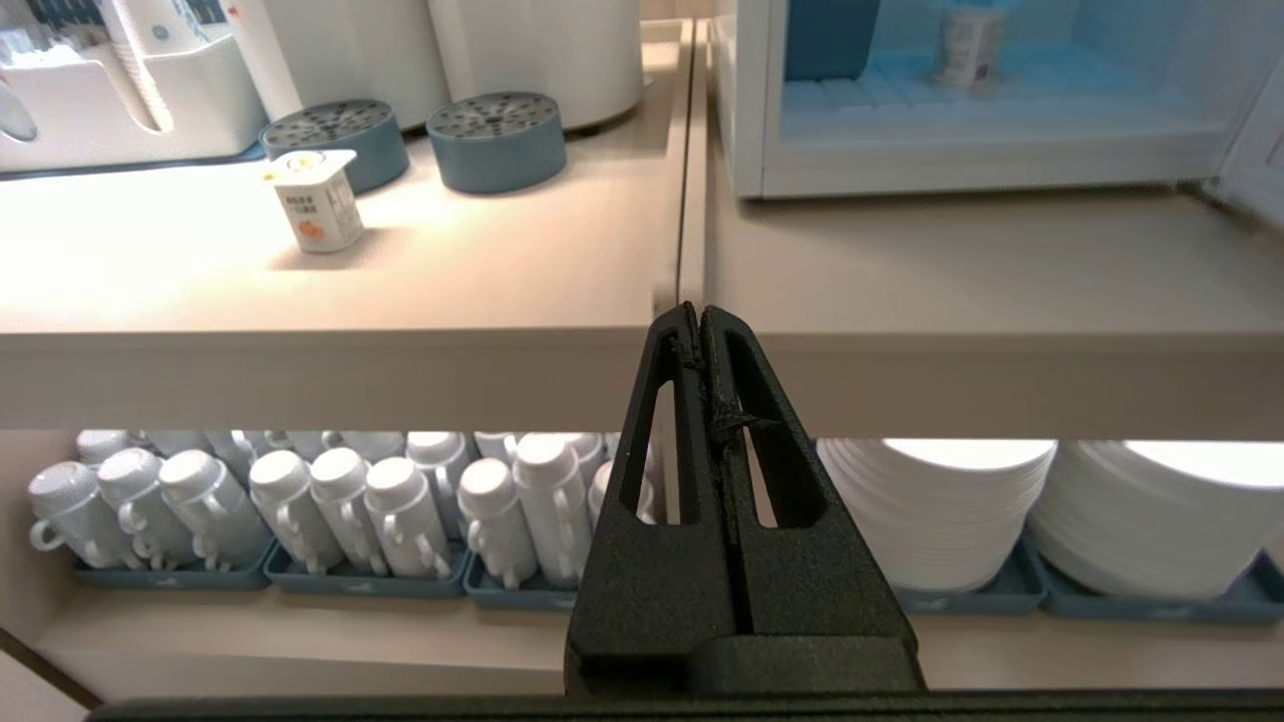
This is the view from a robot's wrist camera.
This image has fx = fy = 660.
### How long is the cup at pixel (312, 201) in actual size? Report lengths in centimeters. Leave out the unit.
7.9

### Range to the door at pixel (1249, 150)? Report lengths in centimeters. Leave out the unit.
43.2

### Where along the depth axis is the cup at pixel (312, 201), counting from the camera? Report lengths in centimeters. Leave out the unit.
47.6

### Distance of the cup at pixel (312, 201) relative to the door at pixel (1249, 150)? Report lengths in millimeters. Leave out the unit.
646

